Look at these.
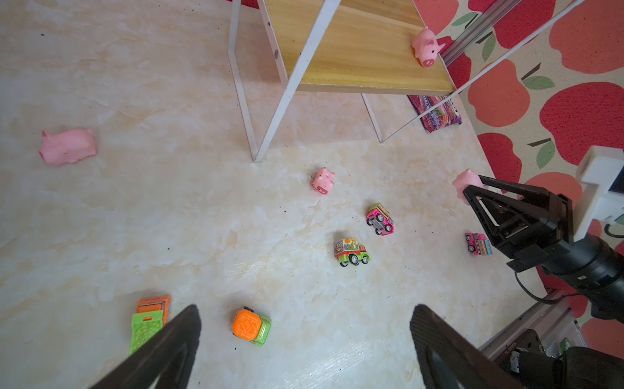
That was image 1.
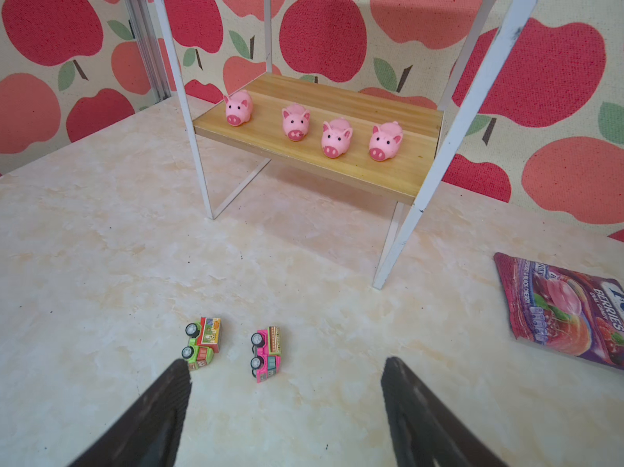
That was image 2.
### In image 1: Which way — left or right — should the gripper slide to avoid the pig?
left

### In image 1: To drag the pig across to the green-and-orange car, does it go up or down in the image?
down

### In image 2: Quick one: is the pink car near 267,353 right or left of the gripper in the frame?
left

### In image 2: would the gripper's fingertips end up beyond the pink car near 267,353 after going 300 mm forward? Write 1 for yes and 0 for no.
1

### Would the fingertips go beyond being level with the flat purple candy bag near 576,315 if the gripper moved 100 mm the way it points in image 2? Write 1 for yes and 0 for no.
0

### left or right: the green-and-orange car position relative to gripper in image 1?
right

